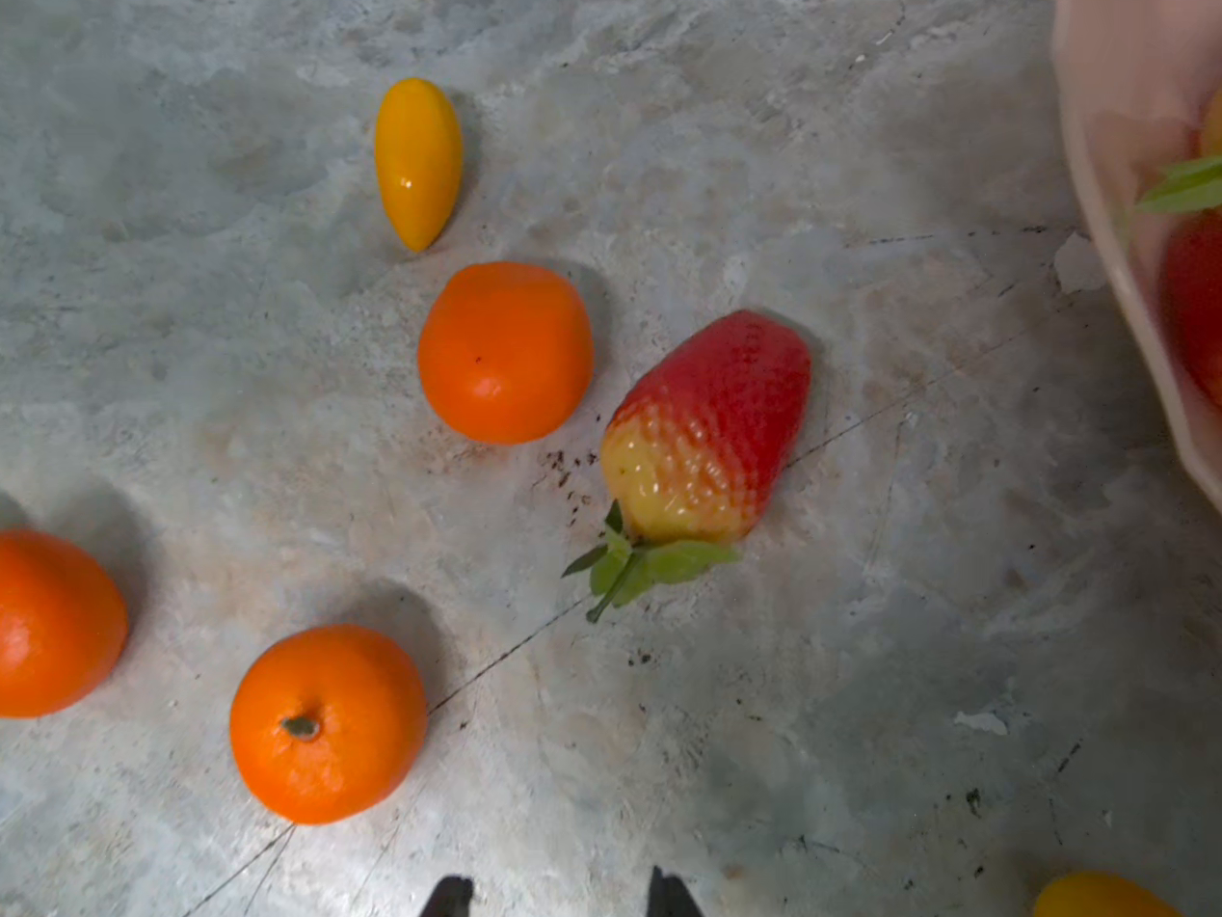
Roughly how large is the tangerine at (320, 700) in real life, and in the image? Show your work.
Real span: about 3.9 cm
Edge pixels: (296, 635), (362, 810)
Span in pixels = sqrt((362 - 296)^2 + (810 - 635)^2) = 187 px
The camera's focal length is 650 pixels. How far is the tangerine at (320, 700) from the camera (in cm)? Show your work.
Distance = focal length * real span / span in pixels = 650 * 3.9 / 187 = 13.6 cm
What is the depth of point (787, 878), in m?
0.15
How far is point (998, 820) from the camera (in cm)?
15.0
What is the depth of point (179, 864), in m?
0.17
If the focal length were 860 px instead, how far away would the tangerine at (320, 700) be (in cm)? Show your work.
Distance = focal length * real span / span in pixels = 860 * 3.9 / 187 = 17.9 cm
